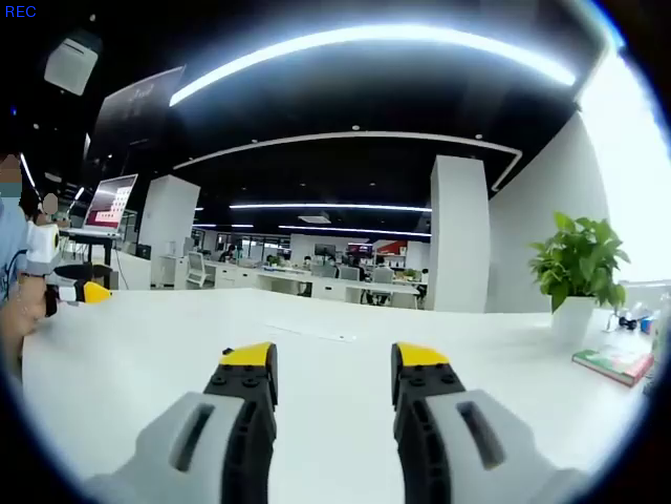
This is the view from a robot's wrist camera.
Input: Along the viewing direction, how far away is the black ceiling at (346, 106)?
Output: 2.06 m
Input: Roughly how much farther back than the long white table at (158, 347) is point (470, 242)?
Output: 2.08 m
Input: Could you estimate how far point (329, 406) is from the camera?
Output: 0.21 m
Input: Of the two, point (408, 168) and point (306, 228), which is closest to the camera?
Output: point (408, 168)
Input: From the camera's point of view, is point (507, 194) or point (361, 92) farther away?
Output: point (507, 194)
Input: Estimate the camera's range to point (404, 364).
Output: 0.08 m
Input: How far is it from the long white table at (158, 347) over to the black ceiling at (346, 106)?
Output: 2.54 m
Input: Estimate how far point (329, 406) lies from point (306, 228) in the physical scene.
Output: 4.41 m
